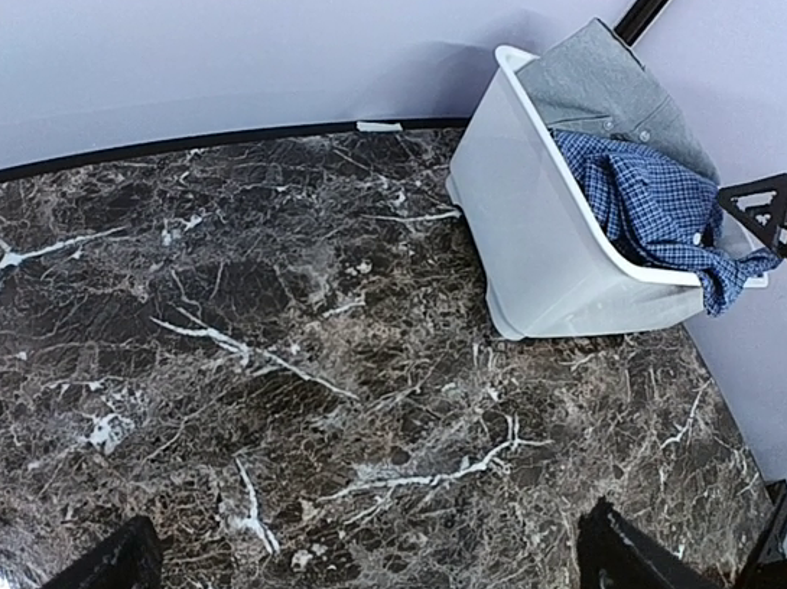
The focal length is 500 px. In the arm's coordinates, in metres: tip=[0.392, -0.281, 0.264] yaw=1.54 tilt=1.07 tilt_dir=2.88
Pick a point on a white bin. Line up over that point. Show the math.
White bin: at (561, 282)
Where the gripper would land: (229, 567)
Error right in the picture ≈ 0.224 m
Error up in the picture ≈ 0.207 m
Picture right, in the arm's axes = (cos(yaw), sin(yaw)) = (cos(1.54), sin(1.54)) = (0.031, 1.000)
Picture up, in the arm's axes = (-sin(yaw), cos(yaw)) = (-1.000, 0.031)
Move = error right × picture right + error up × picture up = 0.224 × (0.031, 1.000) + 0.207 × (-1.000, 0.031) = (-0.200, 0.230) m
New position = tip + move = (0.392, -0.281) + (-0.200, 0.230) = (0.192, -0.051) m
Distance to move = √((-0.200)² + 0.230²) = 0.305 m
Already lined up (within 0.02 m)? 0.305 ≥ 0.02, so no
